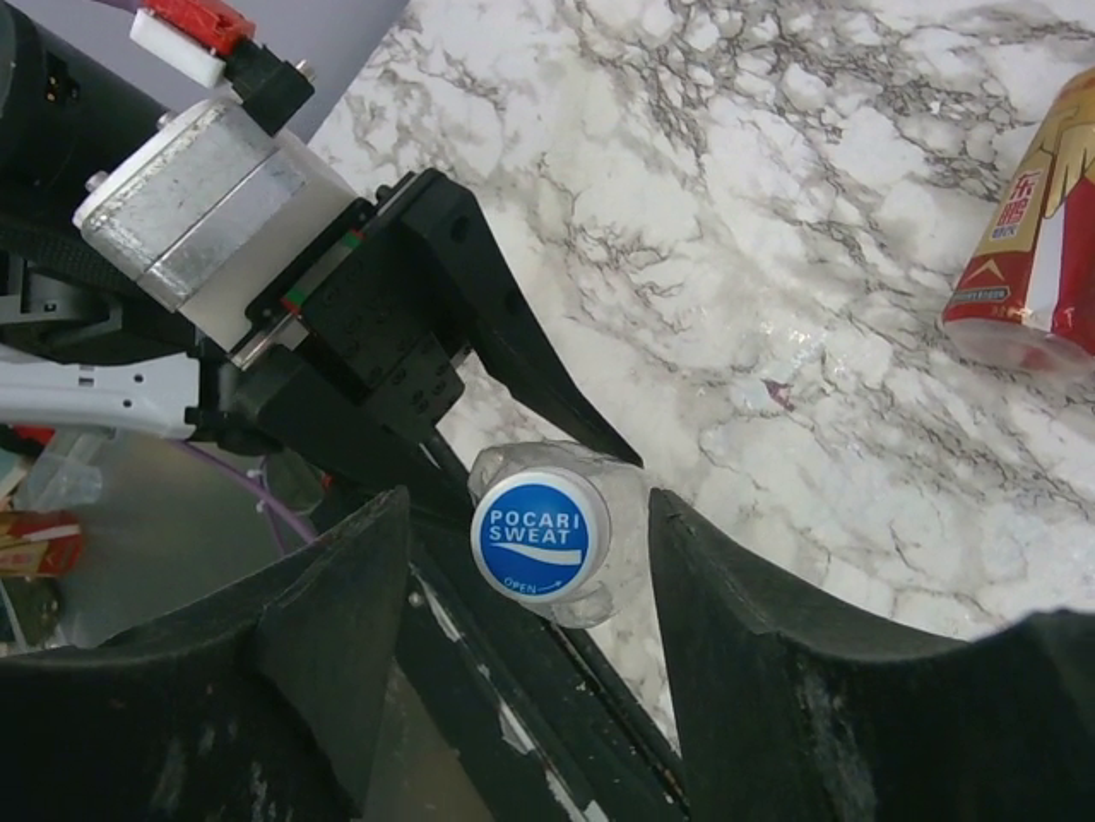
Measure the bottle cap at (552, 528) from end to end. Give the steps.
Actual size ≈ 3.2 cm
Edge pixels: (478, 565), (605, 502)
Apparent size = √((605 - 478)² + (565 - 502)²) = 142 px
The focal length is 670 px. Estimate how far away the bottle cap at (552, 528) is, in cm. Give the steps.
Distance from the camera = focal length × actual size / apparent size = 670 × 3.2 / 142 = 15.1 cm
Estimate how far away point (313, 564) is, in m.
0.099
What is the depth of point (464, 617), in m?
0.522
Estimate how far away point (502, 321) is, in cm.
21.9
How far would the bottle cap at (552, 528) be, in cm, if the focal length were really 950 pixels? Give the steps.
Distance from the camera = focal length × actual size / apparent size = 950 × 3.2 / 142 = 21.4 cm
